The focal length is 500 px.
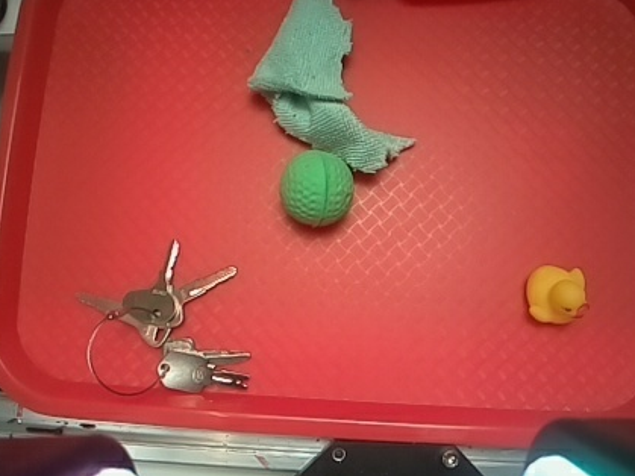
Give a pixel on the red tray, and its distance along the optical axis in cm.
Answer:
(493, 143), 31.6 cm

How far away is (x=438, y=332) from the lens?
0.294m

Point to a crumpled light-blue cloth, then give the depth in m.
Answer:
(312, 84), 0.312 m

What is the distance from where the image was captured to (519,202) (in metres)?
0.309

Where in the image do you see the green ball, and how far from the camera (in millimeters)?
(319, 188), 287 millimeters

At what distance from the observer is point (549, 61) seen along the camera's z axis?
32.7 cm

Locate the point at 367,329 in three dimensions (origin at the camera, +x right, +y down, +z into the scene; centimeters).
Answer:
(3.0, 5.4, 29.5)

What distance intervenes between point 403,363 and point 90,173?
0.227 meters

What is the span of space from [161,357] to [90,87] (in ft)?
0.592

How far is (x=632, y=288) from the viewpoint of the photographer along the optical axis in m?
0.299

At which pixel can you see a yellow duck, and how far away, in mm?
(556, 296), 283 mm

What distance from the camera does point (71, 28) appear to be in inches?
13.21

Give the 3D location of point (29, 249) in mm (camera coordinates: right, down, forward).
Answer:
(-180, 6, 307)

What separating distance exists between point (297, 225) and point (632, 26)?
26.1cm

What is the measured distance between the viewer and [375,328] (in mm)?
295

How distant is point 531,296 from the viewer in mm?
291

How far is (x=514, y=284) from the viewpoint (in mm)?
300

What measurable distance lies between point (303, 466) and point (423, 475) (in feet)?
0.231
